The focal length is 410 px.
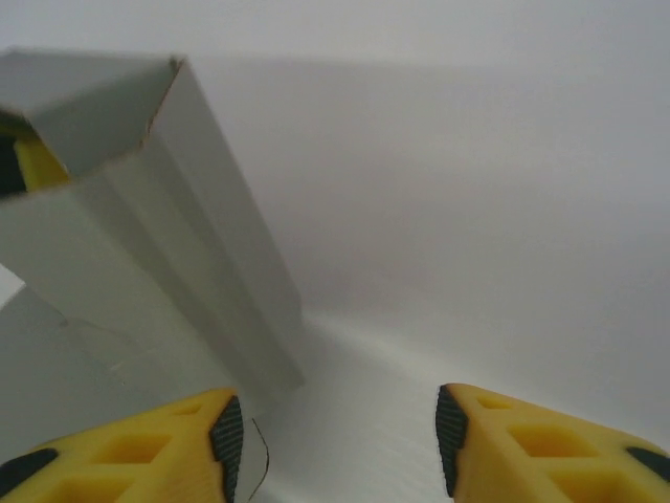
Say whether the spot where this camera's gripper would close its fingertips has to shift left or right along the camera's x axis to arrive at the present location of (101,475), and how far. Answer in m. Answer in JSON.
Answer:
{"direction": "left", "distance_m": 0.035}

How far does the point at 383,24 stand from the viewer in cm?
26.6

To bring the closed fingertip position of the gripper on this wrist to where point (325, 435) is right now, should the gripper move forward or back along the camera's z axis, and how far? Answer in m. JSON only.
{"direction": "forward", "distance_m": 0.101}

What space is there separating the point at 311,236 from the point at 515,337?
11.7cm

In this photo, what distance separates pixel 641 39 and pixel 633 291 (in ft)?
0.43

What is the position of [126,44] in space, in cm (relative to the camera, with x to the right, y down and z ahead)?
(-19.3, -18.8, 37.0)

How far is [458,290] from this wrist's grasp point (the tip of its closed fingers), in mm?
117

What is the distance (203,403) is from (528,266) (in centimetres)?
15.7

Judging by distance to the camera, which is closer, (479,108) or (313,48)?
(479,108)

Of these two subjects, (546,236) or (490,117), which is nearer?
(546,236)

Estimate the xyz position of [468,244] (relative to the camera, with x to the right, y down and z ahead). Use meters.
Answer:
(0.064, -0.003, 0.200)

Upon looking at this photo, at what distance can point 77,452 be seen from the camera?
0.06 meters

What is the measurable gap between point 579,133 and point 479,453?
7.27 inches

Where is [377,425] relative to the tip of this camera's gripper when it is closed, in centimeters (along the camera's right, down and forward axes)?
(1.7, 4.5, 9.4)

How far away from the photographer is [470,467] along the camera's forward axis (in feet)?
0.24

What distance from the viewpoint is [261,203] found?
0.25 metres

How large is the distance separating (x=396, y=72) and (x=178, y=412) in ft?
0.76

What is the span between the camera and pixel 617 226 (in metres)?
0.18

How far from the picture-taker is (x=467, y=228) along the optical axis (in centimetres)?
20.2

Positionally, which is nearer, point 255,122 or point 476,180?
point 476,180

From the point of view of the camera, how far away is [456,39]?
0.24 meters

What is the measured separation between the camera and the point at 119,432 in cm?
7.1

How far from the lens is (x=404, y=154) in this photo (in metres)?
0.23

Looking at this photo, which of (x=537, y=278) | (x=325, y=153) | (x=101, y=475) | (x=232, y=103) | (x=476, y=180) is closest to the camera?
(x=101, y=475)

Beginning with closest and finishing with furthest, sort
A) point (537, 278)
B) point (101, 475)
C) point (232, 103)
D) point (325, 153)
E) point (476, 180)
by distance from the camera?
1. point (101, 475)
2. point (537, 278)
3. point (476, 180)
4. point (325, 153)
5. point (232, 103)

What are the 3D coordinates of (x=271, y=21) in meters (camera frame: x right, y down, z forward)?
(-0.050, -0.173, 0.307)

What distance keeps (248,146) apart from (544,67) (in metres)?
0.18
